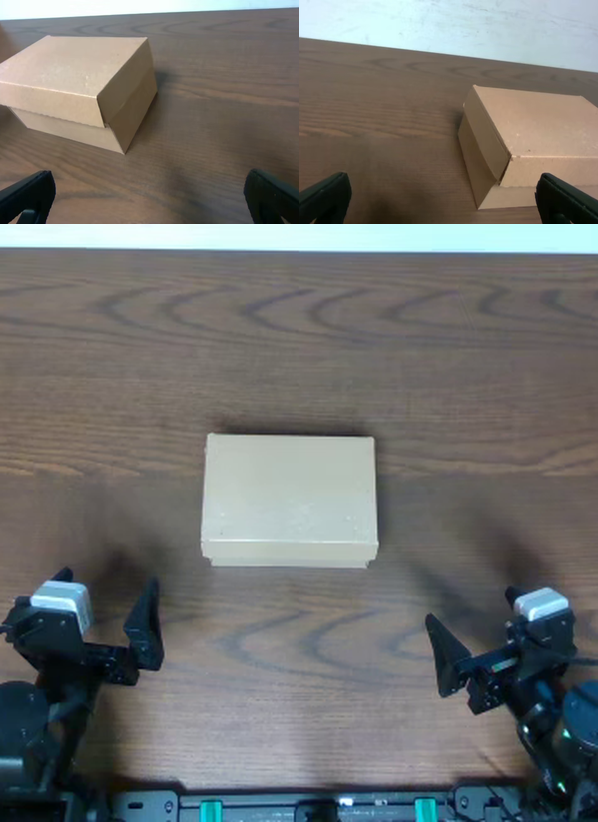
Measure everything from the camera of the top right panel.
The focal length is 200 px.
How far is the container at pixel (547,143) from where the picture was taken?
Approx. 20.8cm
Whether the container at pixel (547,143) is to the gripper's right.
Yes
